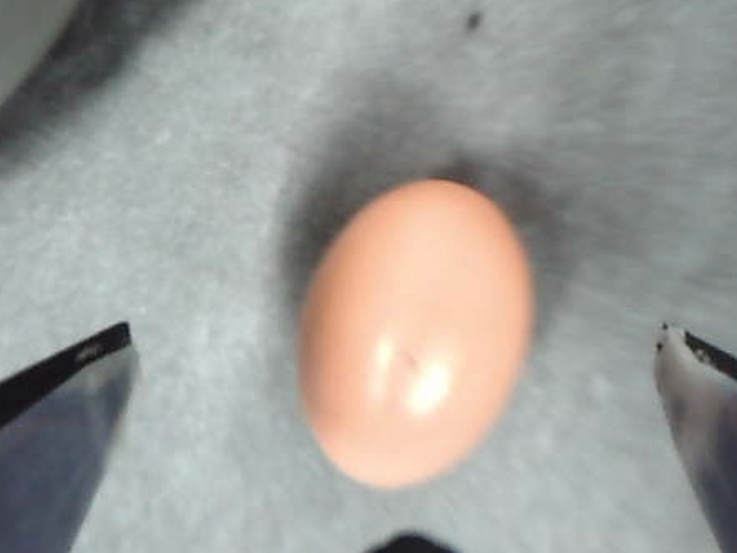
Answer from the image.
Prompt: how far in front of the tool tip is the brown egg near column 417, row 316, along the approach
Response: 0.6 centimetres

